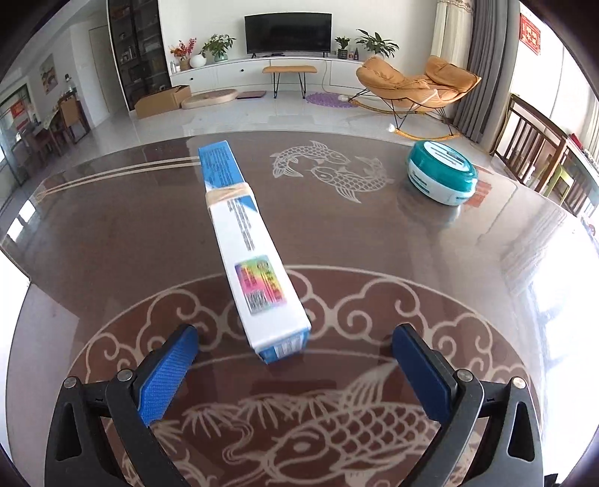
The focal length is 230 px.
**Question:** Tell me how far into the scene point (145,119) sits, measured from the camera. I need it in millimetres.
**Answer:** The z-distance from the camera to point (145,119) is 1874 mm.

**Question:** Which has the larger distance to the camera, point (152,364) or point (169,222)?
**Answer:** Comparing how far point (152,364) and point (169,222) are from the camera, the farther is point (169,222).

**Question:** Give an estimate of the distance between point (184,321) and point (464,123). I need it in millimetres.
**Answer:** Measured point to point, point (184,321) and point (464,123) are 2616 mm apart.

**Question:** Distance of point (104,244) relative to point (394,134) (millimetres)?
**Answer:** Point (394,134) and point (104,244) sit about 1620 mm from each other.

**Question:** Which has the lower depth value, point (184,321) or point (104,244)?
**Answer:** Of point (104,244) and point (184,321), the one nearer the lens is point (184,321).

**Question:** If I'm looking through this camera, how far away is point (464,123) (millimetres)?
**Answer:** Seen from the camera, point (464,123) lies at a depth of 1493 mm.

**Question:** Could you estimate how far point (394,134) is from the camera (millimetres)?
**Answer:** The camera depth at point (394,134) is 1267 mm.

